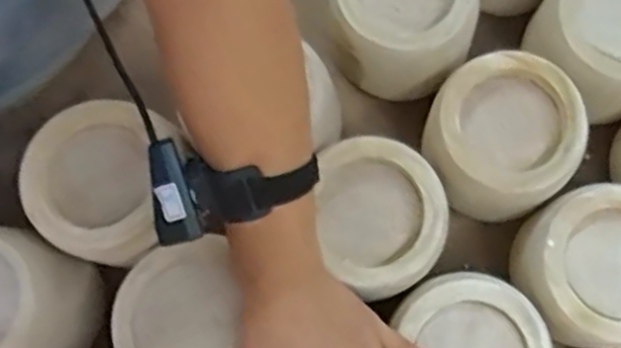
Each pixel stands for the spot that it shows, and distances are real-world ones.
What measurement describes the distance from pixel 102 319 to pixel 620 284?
1.478ft

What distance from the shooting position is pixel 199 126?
432mm

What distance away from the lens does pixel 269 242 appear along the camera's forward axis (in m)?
0.465

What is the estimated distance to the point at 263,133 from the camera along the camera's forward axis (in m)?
0.431

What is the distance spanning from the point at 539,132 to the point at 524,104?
2.9cm

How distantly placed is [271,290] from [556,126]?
0.891 feet

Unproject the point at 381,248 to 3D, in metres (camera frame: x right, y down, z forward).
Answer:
(0.058, 0.060, 0.557)

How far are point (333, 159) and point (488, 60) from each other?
15.4 cm

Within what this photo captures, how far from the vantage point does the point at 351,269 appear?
1.801 ft

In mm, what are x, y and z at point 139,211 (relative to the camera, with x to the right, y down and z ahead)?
(-133, 28, 566)

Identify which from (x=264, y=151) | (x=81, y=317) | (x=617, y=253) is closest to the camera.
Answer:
(x=264, y=151)

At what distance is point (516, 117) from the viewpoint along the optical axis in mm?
570

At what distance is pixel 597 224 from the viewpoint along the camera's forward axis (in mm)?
536

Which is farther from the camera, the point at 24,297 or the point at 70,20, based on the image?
the point at 70,20

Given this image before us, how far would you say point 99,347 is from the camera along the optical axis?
25.31 inches

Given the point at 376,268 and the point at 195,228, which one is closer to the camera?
the point at 195,228

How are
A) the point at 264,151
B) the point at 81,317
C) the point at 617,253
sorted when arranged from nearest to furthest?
1. the point at 264,151
2. the point at 617,253
3. the point at 81,317

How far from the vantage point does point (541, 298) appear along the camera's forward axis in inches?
21.30

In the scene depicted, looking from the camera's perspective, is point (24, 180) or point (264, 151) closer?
point (264, 151)

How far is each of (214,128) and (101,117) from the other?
0.188 m

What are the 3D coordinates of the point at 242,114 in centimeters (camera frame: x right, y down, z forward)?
(-4.0, -3.6, 42.2)

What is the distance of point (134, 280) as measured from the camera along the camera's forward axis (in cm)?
55.1

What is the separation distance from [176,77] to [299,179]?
110 millimetres
